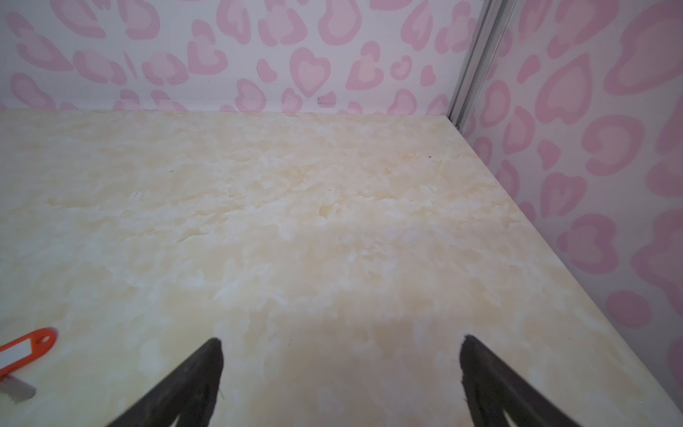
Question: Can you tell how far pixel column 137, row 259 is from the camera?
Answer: 22.3cm

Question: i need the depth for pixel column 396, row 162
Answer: 35.1cm

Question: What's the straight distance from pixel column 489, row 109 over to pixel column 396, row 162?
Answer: 22.2cm

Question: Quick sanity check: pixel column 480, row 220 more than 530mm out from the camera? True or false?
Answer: false

